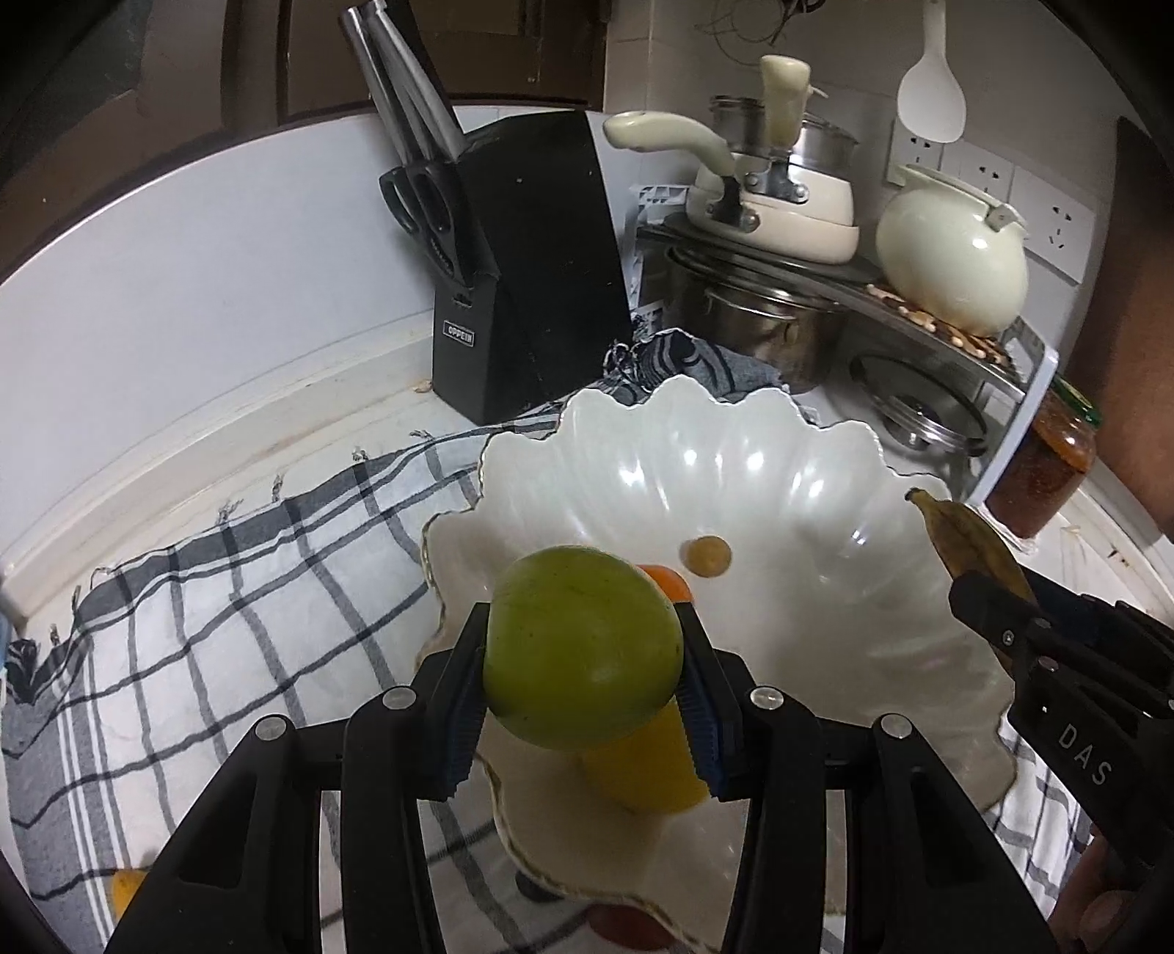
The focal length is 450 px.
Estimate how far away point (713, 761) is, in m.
0.066
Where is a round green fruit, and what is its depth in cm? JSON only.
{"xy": [585, 650], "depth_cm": 8.2}
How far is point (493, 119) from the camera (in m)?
0.276
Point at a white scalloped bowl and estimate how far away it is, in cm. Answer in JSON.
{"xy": [829, 601], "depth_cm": 22.6}
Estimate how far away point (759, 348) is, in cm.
36.3
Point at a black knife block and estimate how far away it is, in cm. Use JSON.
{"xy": [527, 336], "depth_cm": 30.3}
